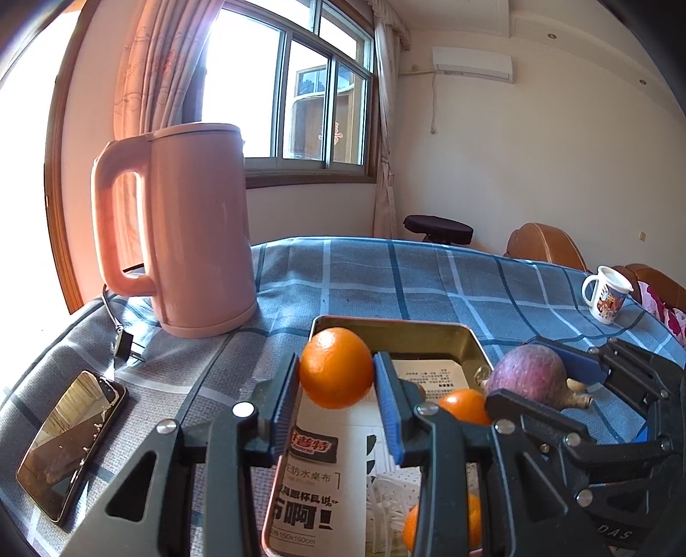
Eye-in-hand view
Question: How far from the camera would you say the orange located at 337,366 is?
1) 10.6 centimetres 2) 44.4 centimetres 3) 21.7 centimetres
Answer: 1

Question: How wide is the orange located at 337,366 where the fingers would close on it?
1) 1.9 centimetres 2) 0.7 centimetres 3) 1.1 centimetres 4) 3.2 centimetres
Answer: 4

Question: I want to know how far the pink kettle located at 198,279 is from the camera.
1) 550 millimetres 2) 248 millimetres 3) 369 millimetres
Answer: 2

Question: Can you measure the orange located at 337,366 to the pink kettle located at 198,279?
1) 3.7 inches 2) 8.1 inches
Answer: 2

